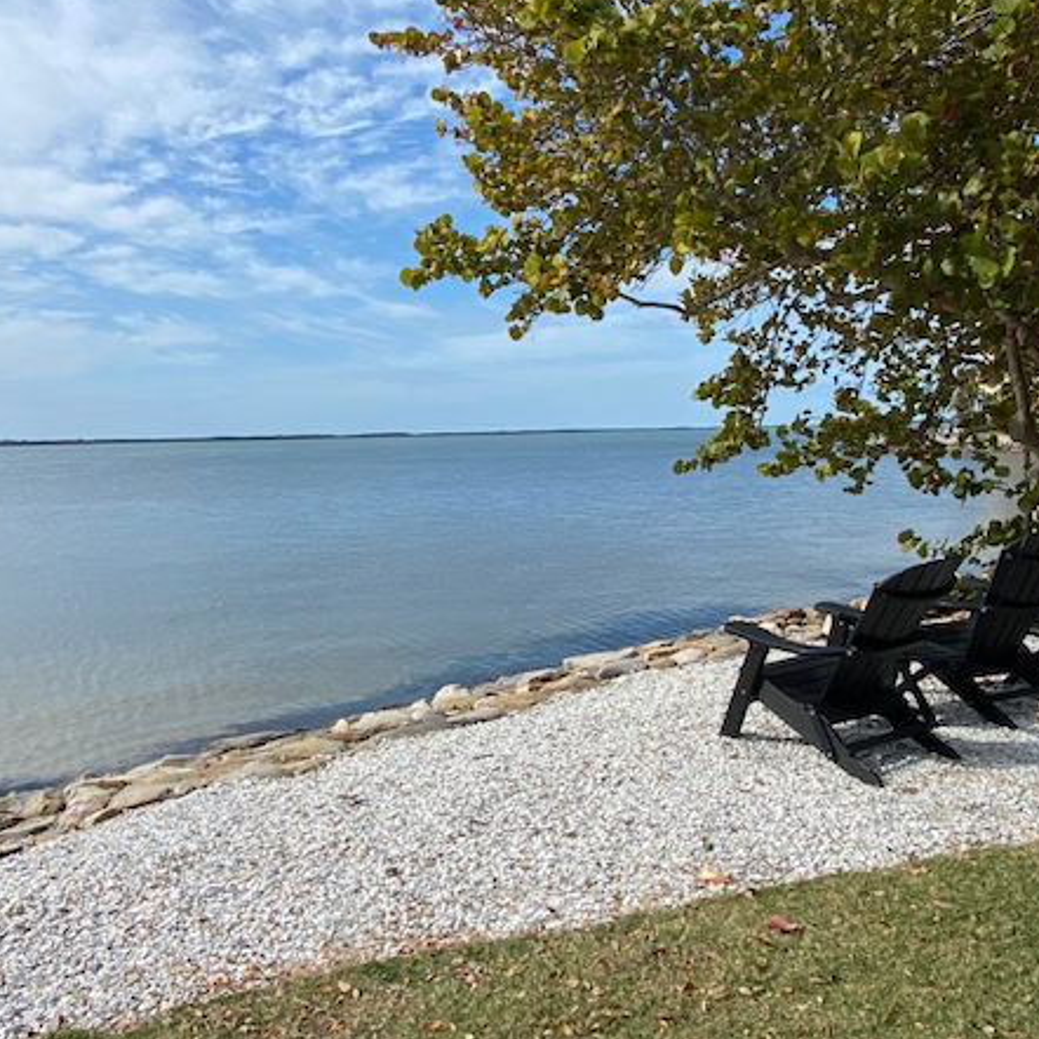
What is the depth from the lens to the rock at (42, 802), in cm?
814.1
